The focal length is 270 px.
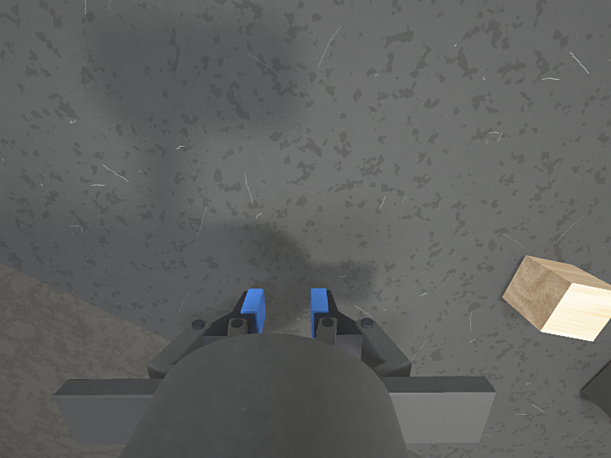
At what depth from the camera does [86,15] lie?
110 mm

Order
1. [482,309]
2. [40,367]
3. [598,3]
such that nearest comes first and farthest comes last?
[598,3]
[482,309]
[40,367]

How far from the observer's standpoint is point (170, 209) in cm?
13.9

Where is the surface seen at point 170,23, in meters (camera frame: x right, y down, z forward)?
(-0.055, -0.084, 0.111)

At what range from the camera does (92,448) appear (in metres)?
1.170

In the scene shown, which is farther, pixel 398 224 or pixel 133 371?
pixel 133 371

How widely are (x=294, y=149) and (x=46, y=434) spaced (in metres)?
1.742

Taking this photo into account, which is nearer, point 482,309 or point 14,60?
point 14,60

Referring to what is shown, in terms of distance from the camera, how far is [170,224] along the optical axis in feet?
0.467

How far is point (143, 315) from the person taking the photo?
6.44 inches

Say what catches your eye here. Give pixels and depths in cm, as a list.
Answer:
- cube [560, 298]: 12.4 cm

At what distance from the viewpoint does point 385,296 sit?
6.17 inches

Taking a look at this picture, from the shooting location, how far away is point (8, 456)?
1.198 m

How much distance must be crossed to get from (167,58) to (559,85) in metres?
0.169

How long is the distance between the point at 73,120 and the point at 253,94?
0.084 meters

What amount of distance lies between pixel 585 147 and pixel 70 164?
0.245 meters

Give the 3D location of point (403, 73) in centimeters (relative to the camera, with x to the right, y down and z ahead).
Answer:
(4.2, -6.7, 11.6)

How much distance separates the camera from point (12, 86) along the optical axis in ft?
0.392
